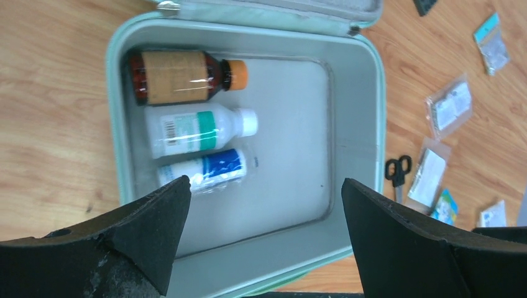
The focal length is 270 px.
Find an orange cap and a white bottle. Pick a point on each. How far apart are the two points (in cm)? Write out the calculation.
Orange cap: pixel (238, 67), depth ≈ 24.8 cm
White bottle: pixel (194, 127), depth ≈ 22.8 cm
Difference in the image plane ≈ 6.7 cm
Depth difference = 24.8 - 22.8 = 2.0 cm
Straight-line distance = √(difference in the image plane² + depth difference²) = √(6.7² + 2.0²) = 7.0 cm
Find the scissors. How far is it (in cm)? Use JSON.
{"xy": [396, 172], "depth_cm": 42.4}
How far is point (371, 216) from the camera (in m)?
0.11
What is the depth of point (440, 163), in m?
0.47
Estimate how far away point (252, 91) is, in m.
0.29
